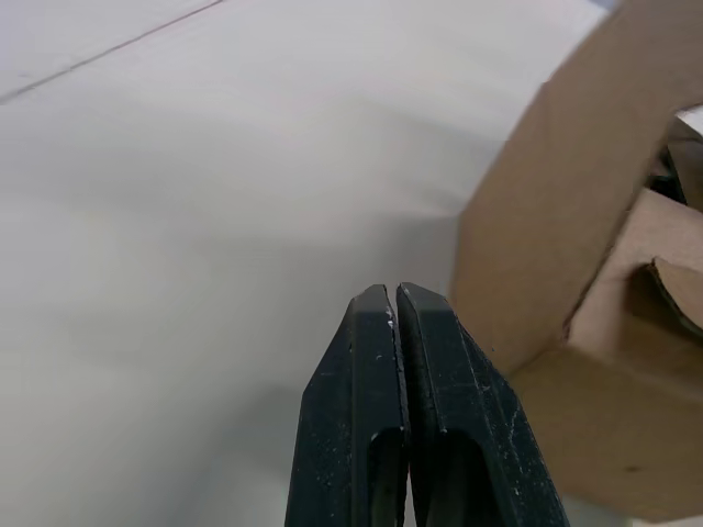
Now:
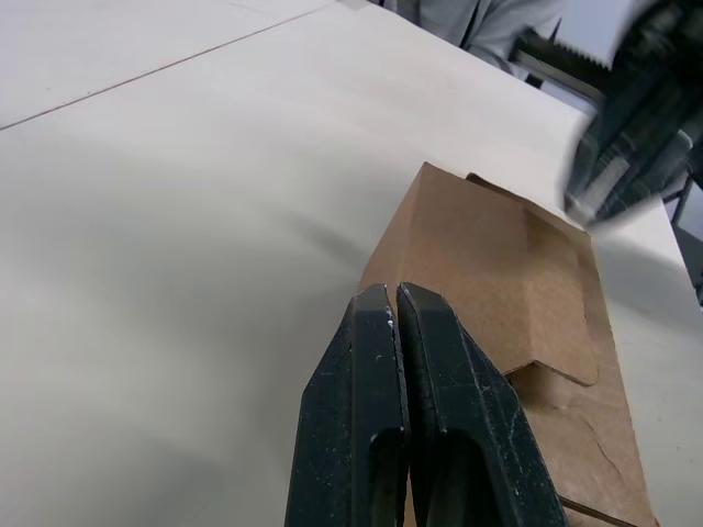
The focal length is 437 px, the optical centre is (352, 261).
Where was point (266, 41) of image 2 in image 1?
out of view
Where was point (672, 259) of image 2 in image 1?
out of view
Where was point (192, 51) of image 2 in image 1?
out of view
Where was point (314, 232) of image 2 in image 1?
[397, 176]
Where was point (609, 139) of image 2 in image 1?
moved
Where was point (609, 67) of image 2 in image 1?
out of view
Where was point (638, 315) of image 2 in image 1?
out of view
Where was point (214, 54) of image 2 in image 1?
out of view
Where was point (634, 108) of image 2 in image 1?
out of view
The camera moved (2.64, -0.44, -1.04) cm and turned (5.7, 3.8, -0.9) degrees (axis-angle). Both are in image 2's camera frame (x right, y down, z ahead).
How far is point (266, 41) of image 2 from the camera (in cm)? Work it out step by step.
In image 1: out of view, so can't triangulate
Depth ≈ 37.3 cm
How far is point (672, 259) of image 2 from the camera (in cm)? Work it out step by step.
In image 1: out of view, so can't triangulate
Depth ≈ 34.7 cm
